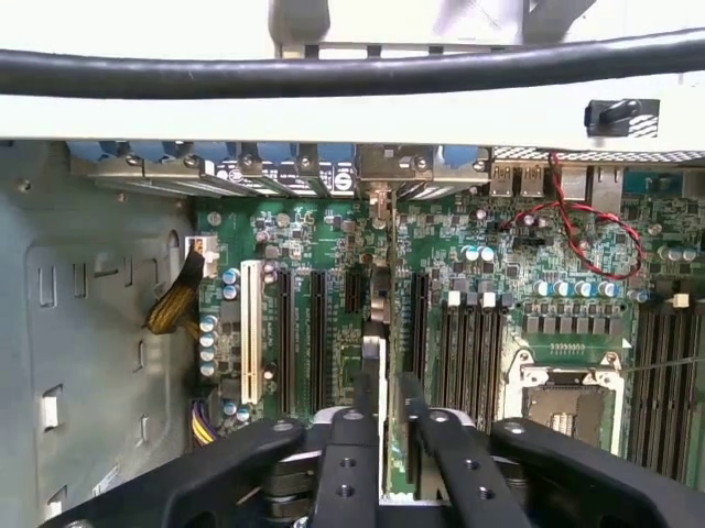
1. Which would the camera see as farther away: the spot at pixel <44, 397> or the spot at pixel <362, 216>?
The spot at pixel <362, 216>
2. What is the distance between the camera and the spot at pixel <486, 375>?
27.1 centimetres
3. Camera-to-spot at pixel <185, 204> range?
25.8 centimetres
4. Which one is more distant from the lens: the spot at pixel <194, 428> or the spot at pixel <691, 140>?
The spot at pixel <194, 428>
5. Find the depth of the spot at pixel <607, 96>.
11.2 centimetres
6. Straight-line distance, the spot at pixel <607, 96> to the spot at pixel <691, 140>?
2.5 centimetres
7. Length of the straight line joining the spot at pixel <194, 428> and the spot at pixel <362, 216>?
15.7 centimetres
